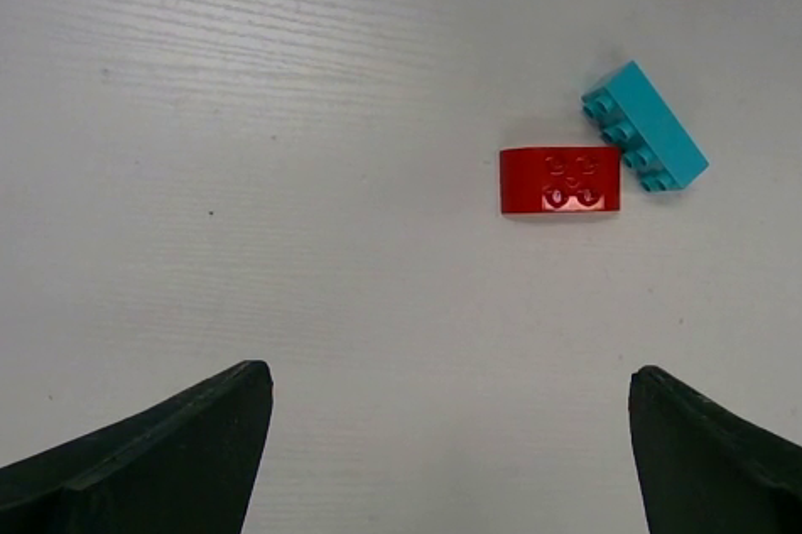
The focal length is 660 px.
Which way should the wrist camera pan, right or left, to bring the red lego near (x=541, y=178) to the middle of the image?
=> Right.
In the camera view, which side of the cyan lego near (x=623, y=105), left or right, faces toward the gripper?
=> Left.
